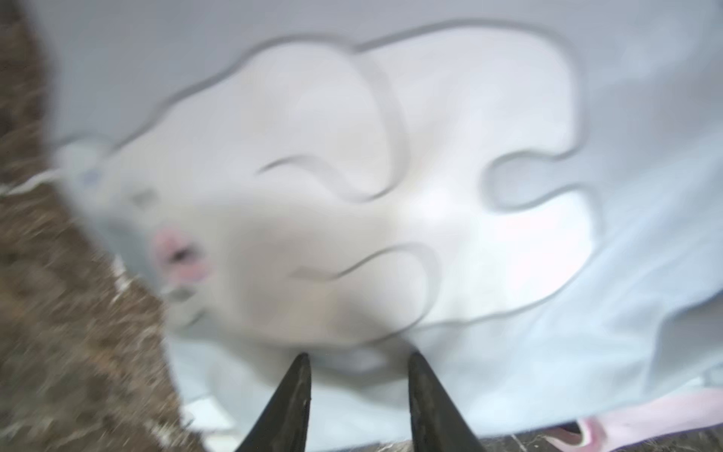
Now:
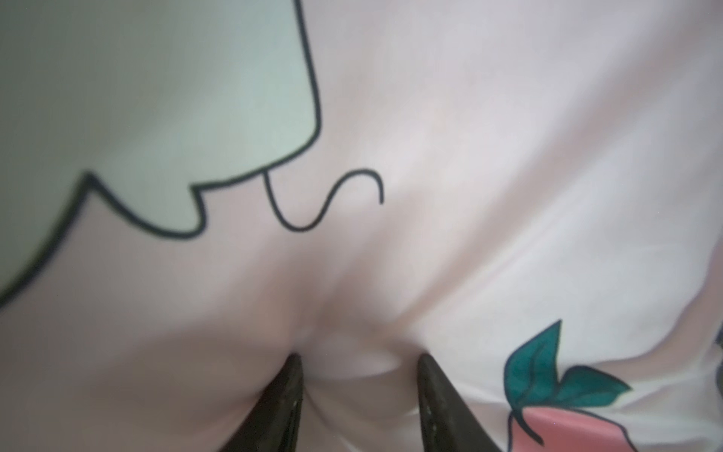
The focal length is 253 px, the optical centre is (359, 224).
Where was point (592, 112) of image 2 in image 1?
out of view
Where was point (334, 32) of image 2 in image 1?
out of view
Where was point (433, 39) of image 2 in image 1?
out of view
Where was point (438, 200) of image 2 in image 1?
out of view
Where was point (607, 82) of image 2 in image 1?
out of view
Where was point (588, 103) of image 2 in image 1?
out of view
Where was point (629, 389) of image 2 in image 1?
out of view
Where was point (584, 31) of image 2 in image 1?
out of view
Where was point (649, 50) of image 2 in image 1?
out of view
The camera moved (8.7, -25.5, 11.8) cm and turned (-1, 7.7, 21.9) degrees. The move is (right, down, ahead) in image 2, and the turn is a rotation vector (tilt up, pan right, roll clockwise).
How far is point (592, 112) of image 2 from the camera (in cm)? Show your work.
Match in image 1: out of view, so can't triangulate
Depth ≈ 6.7 cm
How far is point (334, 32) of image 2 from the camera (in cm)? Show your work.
Match in image 1: out of view, so can't triangulate
Depth ≈ 5.5 cm
